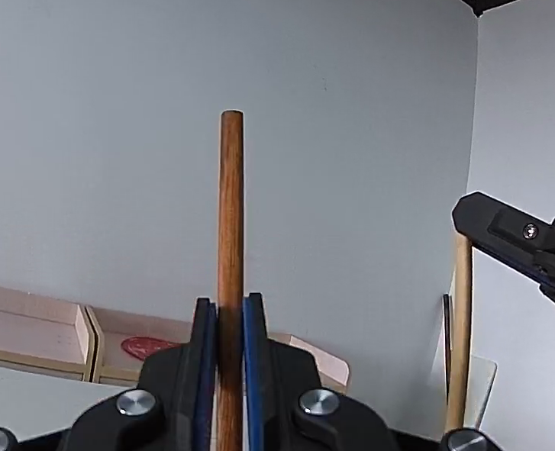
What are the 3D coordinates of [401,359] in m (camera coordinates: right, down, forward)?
(0.599, 0.644, 2.139)

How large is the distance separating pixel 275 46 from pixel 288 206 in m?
0.636

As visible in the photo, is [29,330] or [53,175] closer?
[29,330]

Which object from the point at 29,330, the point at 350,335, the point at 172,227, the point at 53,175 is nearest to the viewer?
the point at 29,330

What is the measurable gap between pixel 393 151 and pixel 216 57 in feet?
2.967

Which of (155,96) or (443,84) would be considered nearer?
(155,96)

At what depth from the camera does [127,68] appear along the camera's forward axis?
1505 millimetres

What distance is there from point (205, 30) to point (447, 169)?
1354 mm

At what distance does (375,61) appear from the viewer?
2013mm

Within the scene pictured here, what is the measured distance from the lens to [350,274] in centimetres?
197.4

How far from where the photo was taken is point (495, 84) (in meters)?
2.182

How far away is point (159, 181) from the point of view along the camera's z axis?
1580 mm

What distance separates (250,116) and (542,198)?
4.353 feet

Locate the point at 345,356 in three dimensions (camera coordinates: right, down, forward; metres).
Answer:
(0.301, 0.571, 1.982)

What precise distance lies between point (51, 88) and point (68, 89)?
5.9 centimetres

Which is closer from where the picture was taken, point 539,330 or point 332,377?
point 332,377

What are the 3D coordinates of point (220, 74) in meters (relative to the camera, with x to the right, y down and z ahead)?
(-0.207, -0.559, 1.667)

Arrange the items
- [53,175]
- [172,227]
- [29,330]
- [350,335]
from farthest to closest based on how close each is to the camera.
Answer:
[350,335] > [172,227] > [53,175] > [29,330]

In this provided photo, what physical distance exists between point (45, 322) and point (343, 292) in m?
1.181

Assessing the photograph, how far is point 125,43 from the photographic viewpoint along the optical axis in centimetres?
149.5

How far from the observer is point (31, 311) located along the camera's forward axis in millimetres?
1349

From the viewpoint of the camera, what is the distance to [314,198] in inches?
73.78

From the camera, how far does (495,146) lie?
7.047 ft
